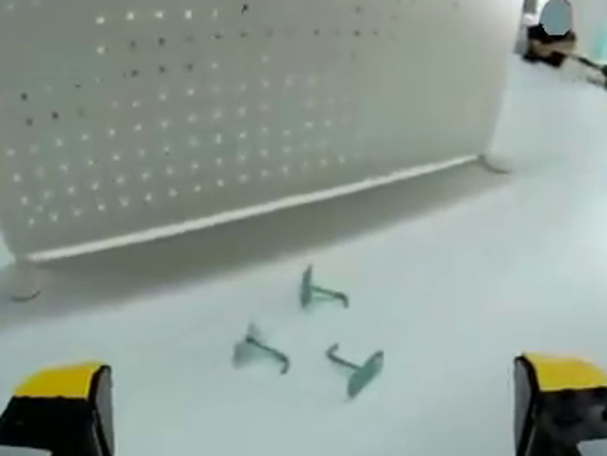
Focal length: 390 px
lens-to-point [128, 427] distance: 23.4cm.
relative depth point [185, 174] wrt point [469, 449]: 14.9cm.
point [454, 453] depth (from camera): 23.3cm.
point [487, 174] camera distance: 57.5cm.
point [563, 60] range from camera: 171.8cm.
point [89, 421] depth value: 7.4cm.
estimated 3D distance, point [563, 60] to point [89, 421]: 244.4cm.
